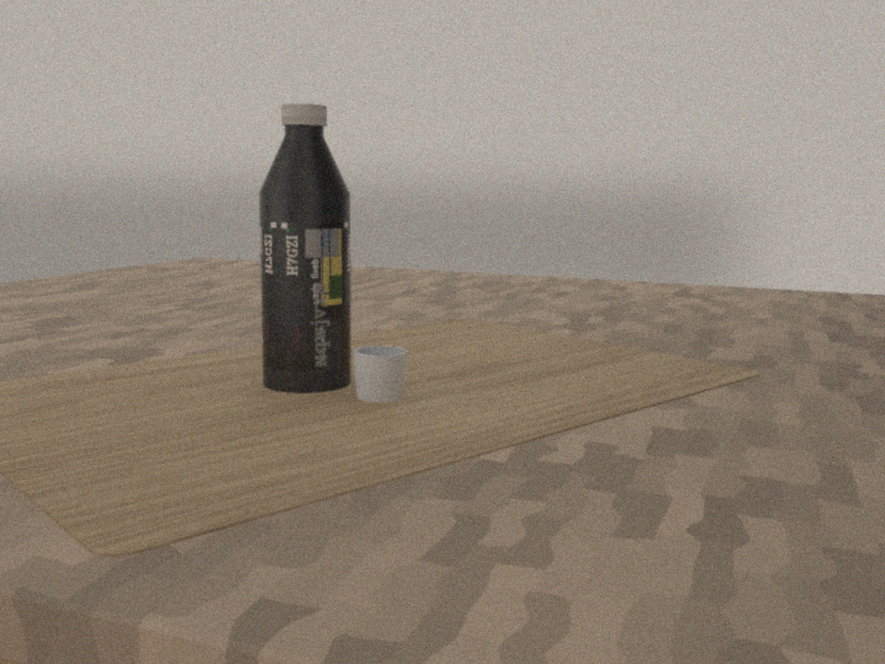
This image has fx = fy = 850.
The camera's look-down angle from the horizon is 10°.
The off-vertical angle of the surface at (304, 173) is 25°.
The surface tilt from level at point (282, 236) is 90°.
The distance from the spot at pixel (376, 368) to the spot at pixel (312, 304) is 0.062 meters.
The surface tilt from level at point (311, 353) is 90°.
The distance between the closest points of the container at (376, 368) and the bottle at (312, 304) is 0.017 meters.
